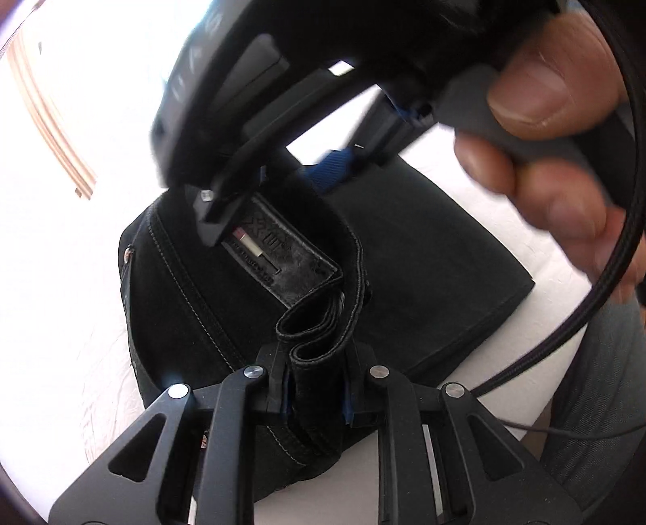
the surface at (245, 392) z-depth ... 63 mm
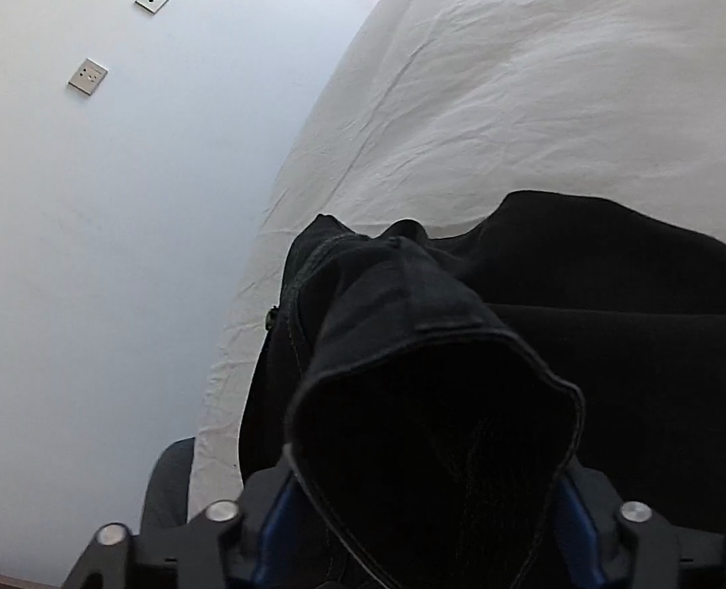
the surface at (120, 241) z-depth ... 907 mm
